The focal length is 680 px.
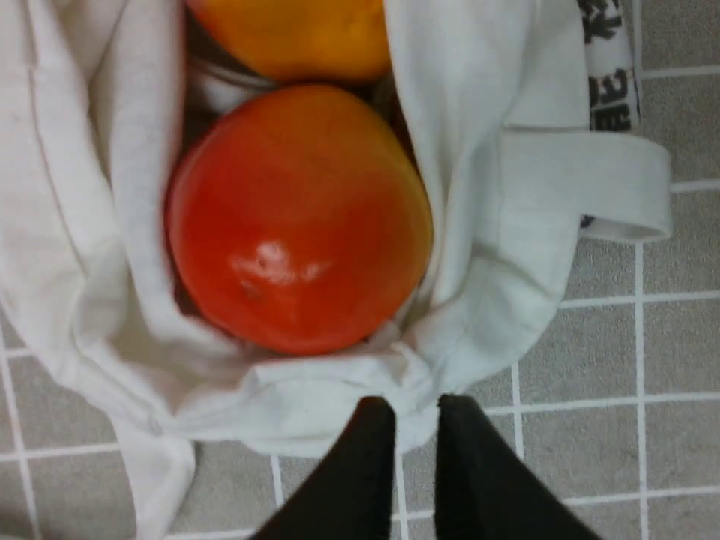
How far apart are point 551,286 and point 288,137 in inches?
3.53

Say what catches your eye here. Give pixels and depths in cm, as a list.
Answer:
- red-orange fruit (298, 218): 16.6 cm
- pear (295, 34): 16.2 cm

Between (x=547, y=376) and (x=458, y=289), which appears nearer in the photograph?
(x=458, y=289)

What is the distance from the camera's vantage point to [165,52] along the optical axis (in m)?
0.194

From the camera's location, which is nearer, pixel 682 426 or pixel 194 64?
pixel 194 64

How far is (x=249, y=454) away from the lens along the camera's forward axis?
0.860 ft

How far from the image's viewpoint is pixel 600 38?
0.592 ft

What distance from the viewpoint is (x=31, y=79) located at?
0.572 feet

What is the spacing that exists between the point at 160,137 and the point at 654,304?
0.182 meters

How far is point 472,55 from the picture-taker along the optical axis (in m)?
0.153

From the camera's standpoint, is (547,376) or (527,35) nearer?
(527,35)

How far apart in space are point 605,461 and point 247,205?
0.584 feet

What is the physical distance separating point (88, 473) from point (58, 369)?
8.1 centimetres

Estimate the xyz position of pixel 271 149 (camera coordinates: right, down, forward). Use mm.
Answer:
(-22, -30, 171)

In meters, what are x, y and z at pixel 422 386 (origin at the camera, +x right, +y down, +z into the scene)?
(0.018, 0.033, 0.191)

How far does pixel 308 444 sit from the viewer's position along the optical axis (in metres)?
0.198

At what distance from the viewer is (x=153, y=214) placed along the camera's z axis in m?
0.190

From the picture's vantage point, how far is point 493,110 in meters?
0.161
